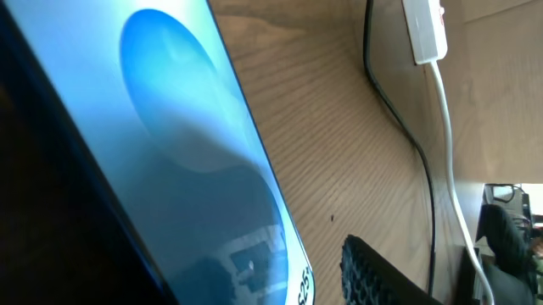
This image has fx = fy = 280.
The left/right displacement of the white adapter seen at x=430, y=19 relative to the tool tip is 0.16 m right.
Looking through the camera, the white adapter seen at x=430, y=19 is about 0.28 m away.
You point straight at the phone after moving 0.03 m left and 0.06 m up.
